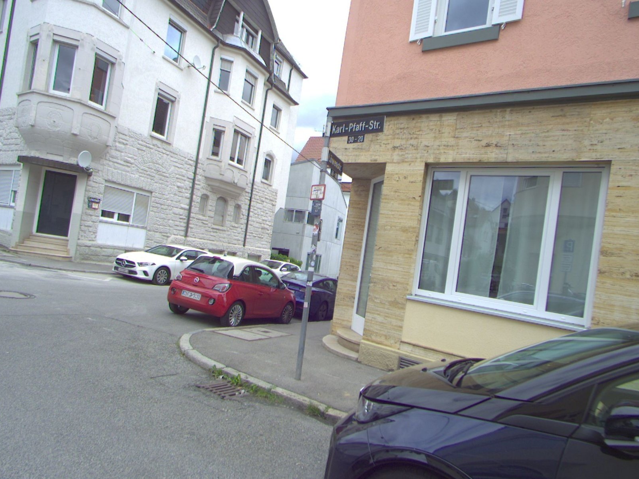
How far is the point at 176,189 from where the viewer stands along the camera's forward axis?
18.5 meters

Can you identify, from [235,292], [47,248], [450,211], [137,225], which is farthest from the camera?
[137,225]

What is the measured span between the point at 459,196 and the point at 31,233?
599 inches

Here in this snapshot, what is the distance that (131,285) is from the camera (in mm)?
12179

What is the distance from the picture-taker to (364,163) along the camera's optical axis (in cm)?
663

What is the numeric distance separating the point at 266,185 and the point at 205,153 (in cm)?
554

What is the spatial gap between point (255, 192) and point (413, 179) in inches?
733

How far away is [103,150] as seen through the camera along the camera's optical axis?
14793 millimetres

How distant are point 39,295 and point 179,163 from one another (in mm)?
11573

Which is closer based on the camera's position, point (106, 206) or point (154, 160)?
point (106, 206)

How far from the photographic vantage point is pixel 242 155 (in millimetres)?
21824

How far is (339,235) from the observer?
4684cm

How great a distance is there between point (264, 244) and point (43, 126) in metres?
13.7

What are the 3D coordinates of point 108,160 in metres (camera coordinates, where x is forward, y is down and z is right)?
(15.35, -2.95, -8.19)

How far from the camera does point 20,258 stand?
12.7 meters

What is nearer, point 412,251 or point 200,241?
point 412,251

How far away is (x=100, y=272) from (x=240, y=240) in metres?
10.0

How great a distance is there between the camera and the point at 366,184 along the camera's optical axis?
7845 mm

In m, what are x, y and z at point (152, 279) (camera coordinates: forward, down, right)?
(13.00, 1.27, -5.53)

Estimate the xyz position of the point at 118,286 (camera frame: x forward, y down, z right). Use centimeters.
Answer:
(1140, 132, -584)

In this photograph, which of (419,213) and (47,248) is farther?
(47,248)

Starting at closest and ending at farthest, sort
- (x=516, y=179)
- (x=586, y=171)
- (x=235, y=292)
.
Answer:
(x=586, y=171)
(x=516, y=179)
(x=235, y=292)

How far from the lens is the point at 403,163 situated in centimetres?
622
